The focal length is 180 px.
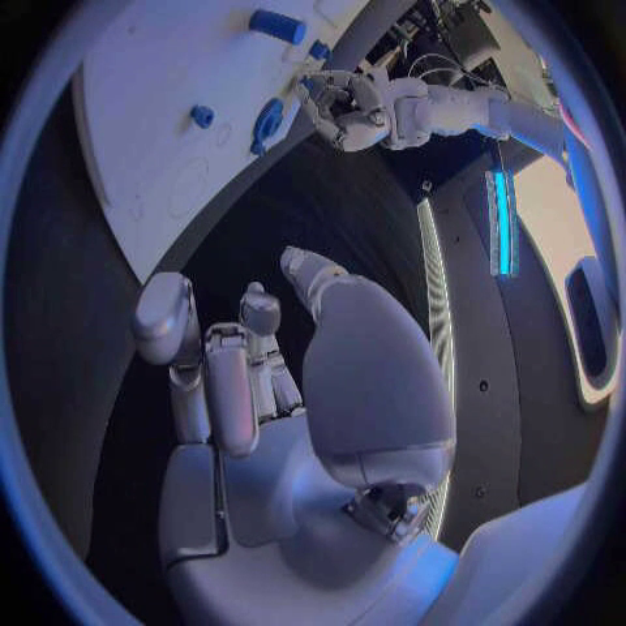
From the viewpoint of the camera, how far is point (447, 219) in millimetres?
2145

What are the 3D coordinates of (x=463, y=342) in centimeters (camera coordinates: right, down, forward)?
(170.3, 25.8, 147.2)

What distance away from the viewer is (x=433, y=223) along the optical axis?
244.2cm

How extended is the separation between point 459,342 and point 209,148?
7.558 feet

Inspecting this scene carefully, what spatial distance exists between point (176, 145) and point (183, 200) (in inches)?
2.62

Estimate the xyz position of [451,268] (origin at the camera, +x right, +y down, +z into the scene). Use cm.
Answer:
(197.3, -49.8, 191.2)

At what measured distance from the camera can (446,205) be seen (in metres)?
2.22

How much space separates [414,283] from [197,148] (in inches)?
92.93

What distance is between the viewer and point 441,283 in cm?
203.2

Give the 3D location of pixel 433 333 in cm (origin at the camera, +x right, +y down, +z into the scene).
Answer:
(159.7, 20.7, 190.4)

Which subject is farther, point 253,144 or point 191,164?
point 253,144

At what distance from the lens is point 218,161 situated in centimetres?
17.2

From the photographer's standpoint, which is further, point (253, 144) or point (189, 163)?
point (253, 144)

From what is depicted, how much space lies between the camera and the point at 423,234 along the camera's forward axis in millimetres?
2600

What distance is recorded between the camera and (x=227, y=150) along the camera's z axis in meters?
0.17

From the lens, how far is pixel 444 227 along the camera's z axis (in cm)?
220.5

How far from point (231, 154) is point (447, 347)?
2.32 m

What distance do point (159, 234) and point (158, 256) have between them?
0.03 meters

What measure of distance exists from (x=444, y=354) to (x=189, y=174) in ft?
7.70

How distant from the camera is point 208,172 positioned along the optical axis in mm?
168
